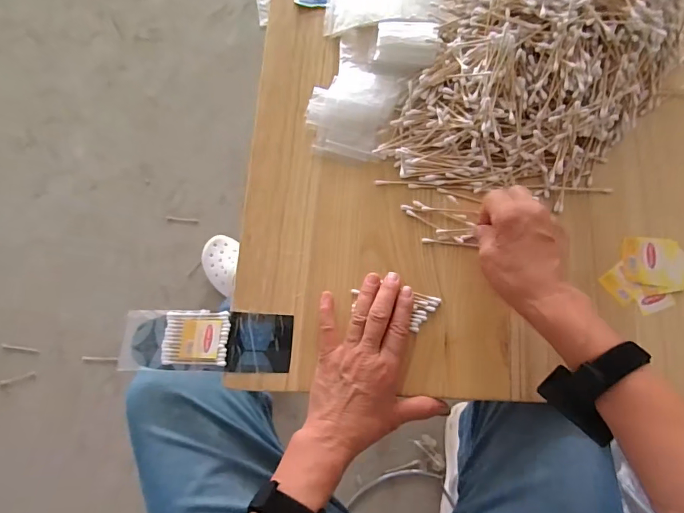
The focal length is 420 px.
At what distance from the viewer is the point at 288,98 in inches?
21.06

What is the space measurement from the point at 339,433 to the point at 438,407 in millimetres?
107

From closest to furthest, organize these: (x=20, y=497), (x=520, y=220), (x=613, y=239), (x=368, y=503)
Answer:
(x=520, y=220)
(x=613, y=239)
(x=368, y=503)
(x=20, y=497)

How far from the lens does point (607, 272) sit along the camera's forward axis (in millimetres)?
431

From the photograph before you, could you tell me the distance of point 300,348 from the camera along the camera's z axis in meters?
0.440

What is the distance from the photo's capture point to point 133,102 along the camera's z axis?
121.0cm

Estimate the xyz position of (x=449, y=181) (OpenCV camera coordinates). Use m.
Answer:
(0.124, -0.083, 0.477)

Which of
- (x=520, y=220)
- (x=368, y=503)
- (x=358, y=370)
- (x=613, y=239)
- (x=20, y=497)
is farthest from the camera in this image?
(x=20, y=497)

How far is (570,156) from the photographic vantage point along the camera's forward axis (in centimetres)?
45.0

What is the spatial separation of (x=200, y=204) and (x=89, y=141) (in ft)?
1.204

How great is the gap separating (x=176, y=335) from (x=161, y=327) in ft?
0.082

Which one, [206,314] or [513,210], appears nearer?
[513,210]

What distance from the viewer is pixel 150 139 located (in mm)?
1179

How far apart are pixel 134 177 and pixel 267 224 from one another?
81.4cm

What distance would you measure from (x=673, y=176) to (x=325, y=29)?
45.3 centimetres

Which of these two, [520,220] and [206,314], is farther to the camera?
[206,314]

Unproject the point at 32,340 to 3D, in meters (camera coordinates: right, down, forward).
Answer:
(-0.722, 0.206, 1.068)

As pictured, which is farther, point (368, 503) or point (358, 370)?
point (368, 503)

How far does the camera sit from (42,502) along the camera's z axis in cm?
99.0

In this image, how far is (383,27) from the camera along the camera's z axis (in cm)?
50.6

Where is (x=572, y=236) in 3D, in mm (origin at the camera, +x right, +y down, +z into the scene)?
(256, -22, 445)

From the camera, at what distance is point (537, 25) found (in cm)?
46.3

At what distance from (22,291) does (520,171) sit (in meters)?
1.137
